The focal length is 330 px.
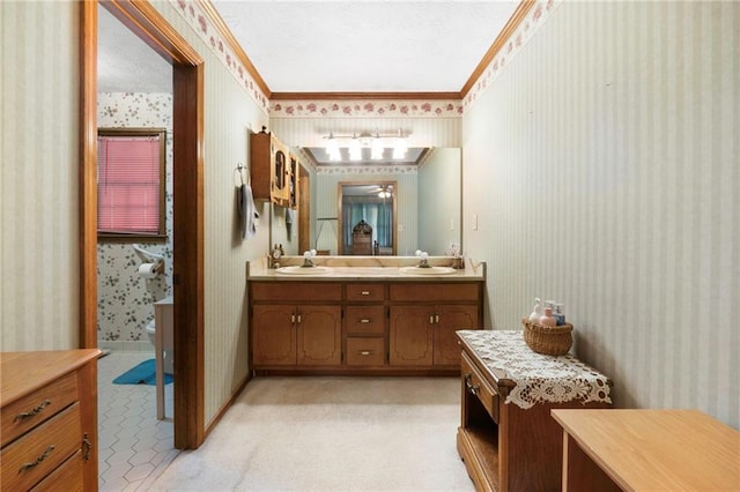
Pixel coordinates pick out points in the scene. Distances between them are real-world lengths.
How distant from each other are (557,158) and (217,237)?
196 cm

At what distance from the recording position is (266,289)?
2.69m

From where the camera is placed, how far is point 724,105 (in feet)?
2.86

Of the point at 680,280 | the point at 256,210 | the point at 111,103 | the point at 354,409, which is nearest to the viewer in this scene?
the point at 680,280

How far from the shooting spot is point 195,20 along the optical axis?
1815mm

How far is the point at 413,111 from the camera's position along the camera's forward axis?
3178 mm

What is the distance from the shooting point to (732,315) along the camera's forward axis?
2.82 feet

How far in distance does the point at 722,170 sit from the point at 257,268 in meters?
2.72

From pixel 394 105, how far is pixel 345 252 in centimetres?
147

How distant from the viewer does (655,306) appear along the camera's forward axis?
109 cm

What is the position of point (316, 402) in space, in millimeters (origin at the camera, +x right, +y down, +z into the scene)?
(-379, 1104, 2352)

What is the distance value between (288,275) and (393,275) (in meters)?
0.86

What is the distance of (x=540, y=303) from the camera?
1.71 meters

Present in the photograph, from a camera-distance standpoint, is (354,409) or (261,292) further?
(261,292)

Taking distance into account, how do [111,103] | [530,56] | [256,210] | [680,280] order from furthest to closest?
[111,103]
[256,210]
[530,56]
[680,280]

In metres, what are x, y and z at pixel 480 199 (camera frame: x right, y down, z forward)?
(0.90, -0.38, 2.72)

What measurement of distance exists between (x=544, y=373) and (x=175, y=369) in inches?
72.1

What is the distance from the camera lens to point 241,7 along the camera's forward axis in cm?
191

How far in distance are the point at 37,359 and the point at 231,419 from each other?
5.04 feet

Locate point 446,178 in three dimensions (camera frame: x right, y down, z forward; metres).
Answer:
(0.73, -0.64, 3.18)

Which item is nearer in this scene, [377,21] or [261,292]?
[377,21]

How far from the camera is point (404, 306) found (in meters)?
2.69

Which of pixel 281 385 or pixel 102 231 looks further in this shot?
pixel 102 231
